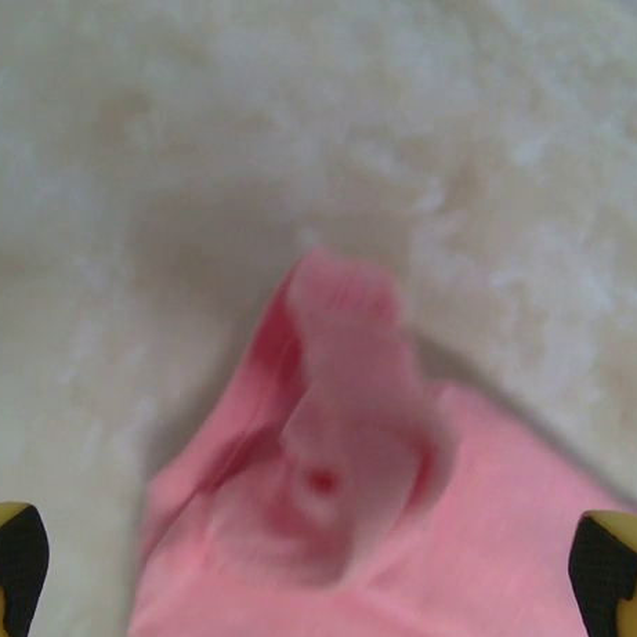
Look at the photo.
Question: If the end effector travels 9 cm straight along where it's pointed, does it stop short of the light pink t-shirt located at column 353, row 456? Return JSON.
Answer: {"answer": false}

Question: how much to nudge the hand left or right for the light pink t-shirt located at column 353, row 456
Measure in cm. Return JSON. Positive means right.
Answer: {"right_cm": 1.4}

